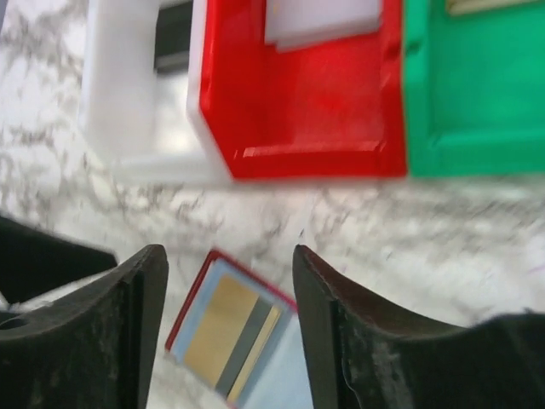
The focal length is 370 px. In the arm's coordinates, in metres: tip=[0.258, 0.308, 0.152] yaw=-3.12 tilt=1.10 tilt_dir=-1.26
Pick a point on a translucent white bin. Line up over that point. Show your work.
Translucent white bin: pixel (137, 125)
Where the gripper would land: (329, 257)
Gap right in the image: about -0.164 m
Gap up in the image: about 0.123 m
Image right, in the arm's axes = (cos(yaw), sin(yaw)) = (cos(-3.12), sin(-3.12)) = (-1.000, -0.022)
Image up, in the arm's axes = (-sin(yaw), cos(yaw)) = (0.022, -1.000)
Move = gap right * image right + gap up * image up = -0.164 * (-1.000, -0.022) + 0.123 * (0.022, -1.000) = (0.167, -0.119) m
Goal = tip + move = (0.258, 0.308) + (0.167, -0.119) = (0.425, 0.189) m
Length of the move = sqrt(0.167^2 + (-0.119)^2) = 0.205 m
Lined up before moving (within 0.02 m)? 0.205 >= 0.02, so no
